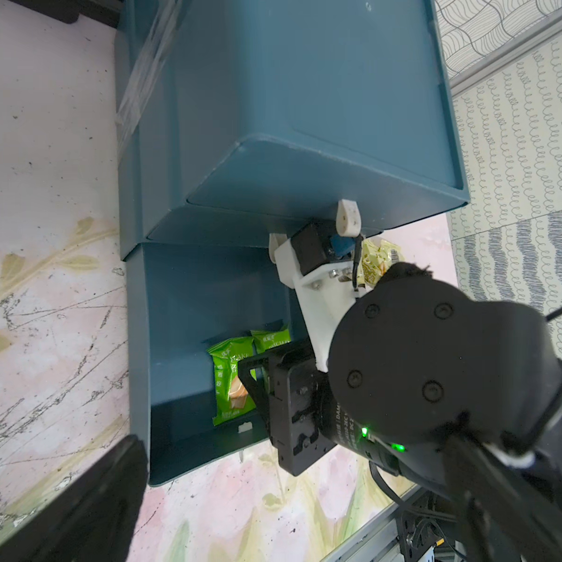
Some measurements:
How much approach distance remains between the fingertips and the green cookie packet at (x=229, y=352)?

18.1 cm

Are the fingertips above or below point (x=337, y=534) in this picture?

above

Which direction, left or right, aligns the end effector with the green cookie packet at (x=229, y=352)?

left

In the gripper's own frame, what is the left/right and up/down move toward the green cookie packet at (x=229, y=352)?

left 6.6 cm; down 11.6 cm

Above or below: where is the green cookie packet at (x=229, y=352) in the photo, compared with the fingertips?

above

